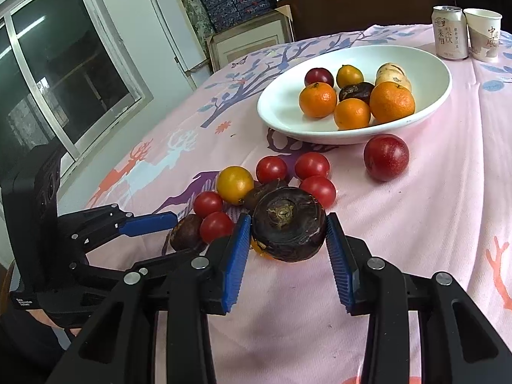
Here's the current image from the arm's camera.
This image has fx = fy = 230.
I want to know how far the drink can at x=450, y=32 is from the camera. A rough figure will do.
That's 27 cm.

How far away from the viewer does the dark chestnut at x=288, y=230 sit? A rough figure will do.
The depth is 11 cm.

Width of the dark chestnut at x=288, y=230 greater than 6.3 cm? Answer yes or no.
No

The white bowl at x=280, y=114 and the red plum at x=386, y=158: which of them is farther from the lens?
That would be the white bowl.

